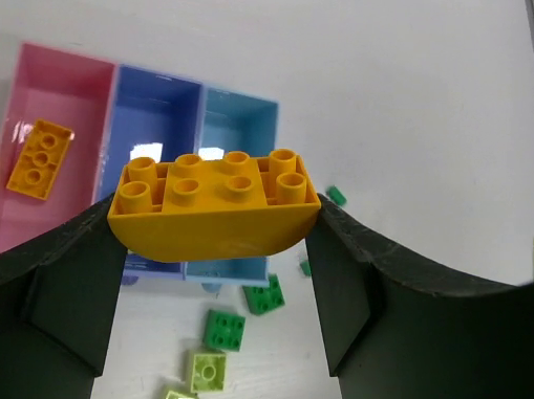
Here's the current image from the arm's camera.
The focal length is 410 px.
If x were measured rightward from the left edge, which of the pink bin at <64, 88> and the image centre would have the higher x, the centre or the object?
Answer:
the centre
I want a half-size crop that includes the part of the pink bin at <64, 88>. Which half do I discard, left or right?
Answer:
right
